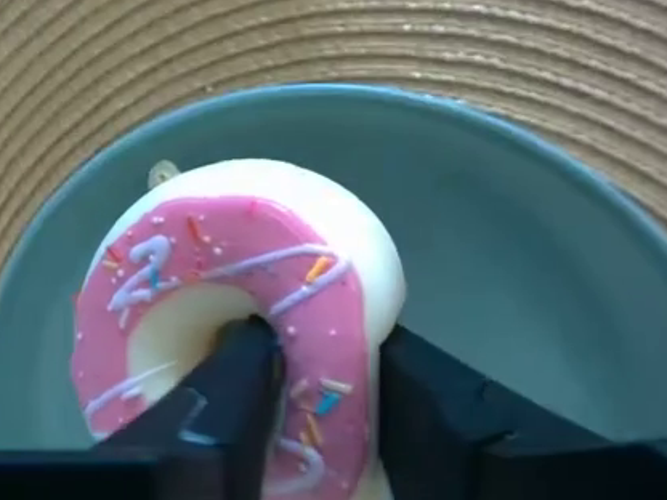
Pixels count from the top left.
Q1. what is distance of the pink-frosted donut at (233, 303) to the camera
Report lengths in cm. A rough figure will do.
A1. 9 centimetres

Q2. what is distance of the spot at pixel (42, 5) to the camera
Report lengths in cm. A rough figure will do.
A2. 13 centimetres

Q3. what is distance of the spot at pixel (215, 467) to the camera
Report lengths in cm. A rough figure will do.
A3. 5 centimetres

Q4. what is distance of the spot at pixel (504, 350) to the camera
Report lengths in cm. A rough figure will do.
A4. 13 centimetres

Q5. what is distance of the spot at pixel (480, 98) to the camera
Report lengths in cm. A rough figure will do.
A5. 12 centimetres

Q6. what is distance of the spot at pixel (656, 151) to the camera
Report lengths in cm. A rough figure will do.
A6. 12 centimetres

